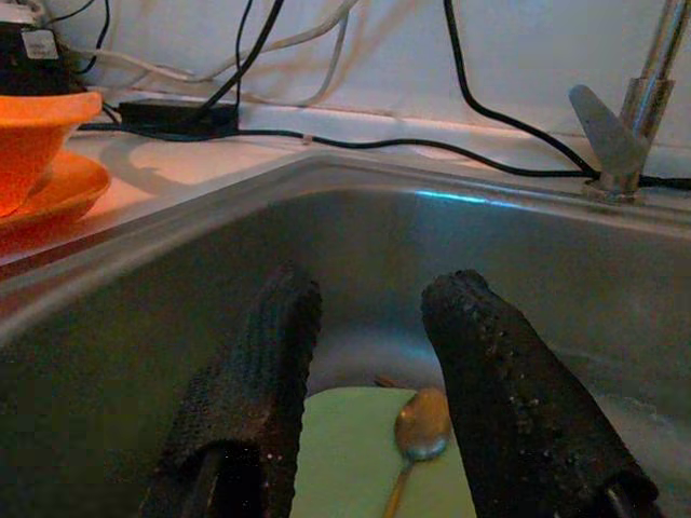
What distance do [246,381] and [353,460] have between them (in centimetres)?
28.2

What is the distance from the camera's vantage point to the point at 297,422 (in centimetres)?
7.0

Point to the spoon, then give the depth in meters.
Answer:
(422,423), 0.331 meters

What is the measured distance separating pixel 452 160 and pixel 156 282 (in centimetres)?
30.8

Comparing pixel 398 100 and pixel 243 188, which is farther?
pixel 398 100

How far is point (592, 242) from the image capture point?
0.33m

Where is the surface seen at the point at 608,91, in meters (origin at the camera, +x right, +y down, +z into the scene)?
(0.227, -0.141, 0.369)

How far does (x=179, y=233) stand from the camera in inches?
10.17

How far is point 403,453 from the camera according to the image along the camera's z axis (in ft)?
1.05

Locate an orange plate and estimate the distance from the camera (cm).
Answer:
(54, 189), 26.1 cm

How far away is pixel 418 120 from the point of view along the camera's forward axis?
1.473 feet

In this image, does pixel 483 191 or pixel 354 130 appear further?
pixel 354 130

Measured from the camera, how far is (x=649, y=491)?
5.4 cm

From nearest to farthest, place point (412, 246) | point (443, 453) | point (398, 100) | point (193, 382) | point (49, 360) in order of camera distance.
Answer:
point (193, 382)
point (49, 360)
point (443, 453)
point (412, 246)
point (398, 100)

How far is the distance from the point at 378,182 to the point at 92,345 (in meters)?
0.25

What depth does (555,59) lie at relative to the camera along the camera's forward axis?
375 millimetres

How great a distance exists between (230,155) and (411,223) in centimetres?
19.6

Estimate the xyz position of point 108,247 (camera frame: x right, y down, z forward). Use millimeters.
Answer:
(-127, -4, 231)

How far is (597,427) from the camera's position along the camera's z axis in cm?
5.9
